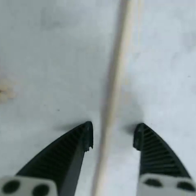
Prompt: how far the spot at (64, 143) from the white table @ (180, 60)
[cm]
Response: 9.1 centimeters

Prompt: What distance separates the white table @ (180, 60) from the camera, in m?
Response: 0.122 meters

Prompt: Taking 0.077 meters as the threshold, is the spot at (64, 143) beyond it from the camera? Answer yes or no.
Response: yes

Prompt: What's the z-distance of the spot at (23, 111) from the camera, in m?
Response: 0.130 meters

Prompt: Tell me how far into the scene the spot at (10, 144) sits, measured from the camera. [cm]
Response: 13.7 centimeters

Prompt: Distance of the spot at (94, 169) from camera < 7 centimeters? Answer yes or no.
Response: no

